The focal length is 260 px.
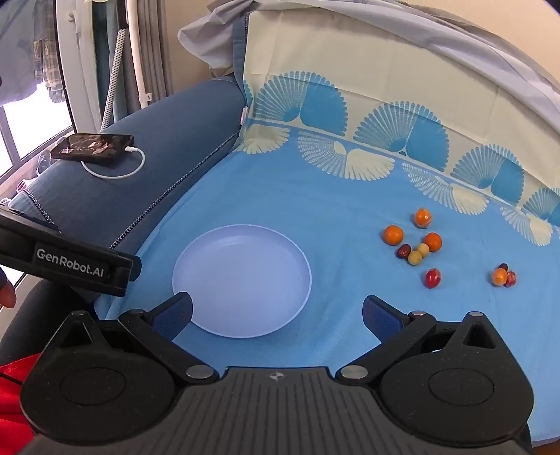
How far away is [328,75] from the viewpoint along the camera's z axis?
585mm

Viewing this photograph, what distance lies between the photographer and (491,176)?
1.826ft

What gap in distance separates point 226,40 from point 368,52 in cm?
41.0

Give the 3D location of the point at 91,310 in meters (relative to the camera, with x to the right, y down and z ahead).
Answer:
(-0.279, 0.113, 0.308)

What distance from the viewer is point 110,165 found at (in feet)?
1.107

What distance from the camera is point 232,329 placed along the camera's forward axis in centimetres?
32.0

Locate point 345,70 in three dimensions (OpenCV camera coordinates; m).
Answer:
(0.175, -0.427, 0.565)

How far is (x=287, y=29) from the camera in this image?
545 millimetres

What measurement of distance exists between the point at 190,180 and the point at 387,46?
58.9cm

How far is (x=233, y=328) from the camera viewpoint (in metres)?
0.321

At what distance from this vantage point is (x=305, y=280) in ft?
1.206

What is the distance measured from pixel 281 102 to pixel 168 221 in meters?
0.452

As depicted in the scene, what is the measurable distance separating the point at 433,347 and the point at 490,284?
47.3 centimetres

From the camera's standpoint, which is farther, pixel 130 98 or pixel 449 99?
pixel 130 98

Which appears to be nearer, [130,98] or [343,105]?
[343,105]

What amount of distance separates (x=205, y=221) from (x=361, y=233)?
0.288 m

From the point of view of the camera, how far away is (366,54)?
523 millimetres

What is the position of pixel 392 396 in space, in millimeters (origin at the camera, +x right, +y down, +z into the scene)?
(25, 36, 46)

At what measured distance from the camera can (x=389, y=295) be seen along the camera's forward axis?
1.223ft

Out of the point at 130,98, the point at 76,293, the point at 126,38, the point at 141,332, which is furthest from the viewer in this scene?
the point at 130,98

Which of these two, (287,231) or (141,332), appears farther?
(287,231)

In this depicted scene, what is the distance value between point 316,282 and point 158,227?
0.279 metres

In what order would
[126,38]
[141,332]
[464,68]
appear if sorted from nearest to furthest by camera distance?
[141,332] < [464,68] < [126,38]
